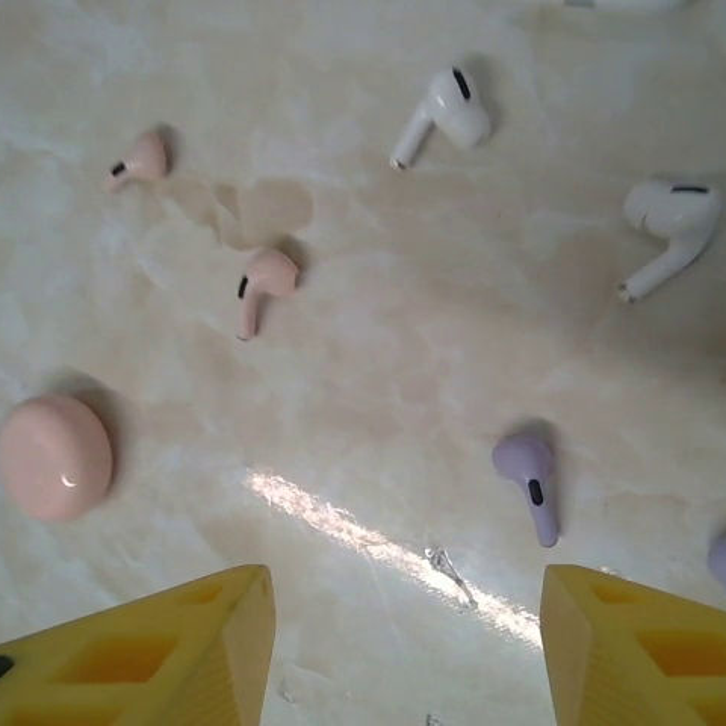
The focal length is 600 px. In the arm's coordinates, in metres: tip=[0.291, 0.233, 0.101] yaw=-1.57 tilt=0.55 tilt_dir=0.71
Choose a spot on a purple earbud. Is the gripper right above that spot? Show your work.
Purple earbud: pixel (533, 481)
Spot straight below the gripper: (513, 479)
Error right in the picture: about 0.006 m
Error up in the picture: about 0.002 m
Picture right, in the arm's axes = (cos(yaw), sin(yaw)) = (cos(-1.57), sin(-1.57)) = (0.001, -1.000)
Picture up, in the arm's axes = (-sin(yaw), cos(yaw)) = (1.000, 0.001)
Move = error right * picture right + error up * picture up = 0.006 * (0.001, -1.000) + 0.002 * (1.000, 0.001) = (0.002, -0.006) m
Target = tip + move = (0.291, 0.233) + (0.002, -0.006) = (0.293, 0.227) m
Distance to move = sqrt(0.002^2 + (-0.006)^2) = 0.006 m
Lined up (within 0.02 m)? 0.006 < 0.02, so yes
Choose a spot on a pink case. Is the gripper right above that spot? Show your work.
Pink case: pixel (55, 456)
Spot straight below the gripper: (513, 479)
Error right in the picture: about -0.168 m
Error up in the picture: about -0.002 m
Picture right, in the arm's axes = (cos(yaw), sin(yaw)) = (cos(-1.57), sin(-1.57)) = (0.001, -1.000)
Picture up, in the arm's axes = (-sin(yaw), cos(yaw)) = (1.000, 0.001)
Move = error right * picture right + error up * picture up = -0.168 * (0.001, -1.000) + (-0.002) * (1.000, 0.001) = (-0.002, 0.168) m
Target = tip + move = (0.291, 0.233) + (-0.002, 0.168) = (0.289, 0.401) m
Distance to move = sqrt((-0.002)^2 + 0.168^2) = 0.168 m
Lined up (within 0.02 m)? 0.168 >= 0.02, so no
